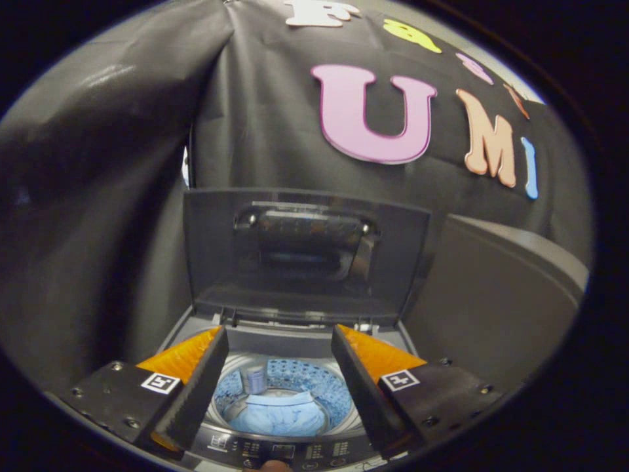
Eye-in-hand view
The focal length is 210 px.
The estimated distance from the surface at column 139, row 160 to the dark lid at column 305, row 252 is 32.3 cm.
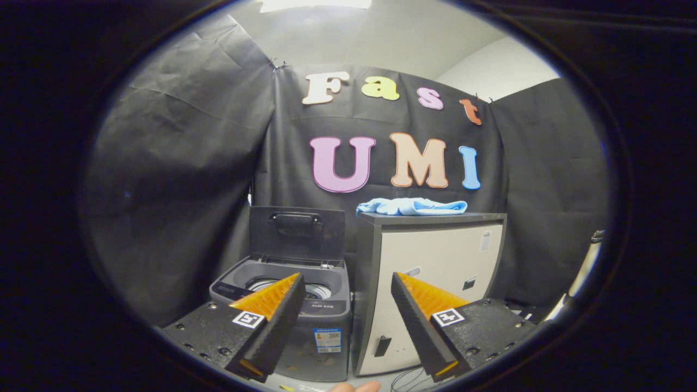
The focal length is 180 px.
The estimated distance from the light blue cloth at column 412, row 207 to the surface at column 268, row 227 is 47.0 cm.
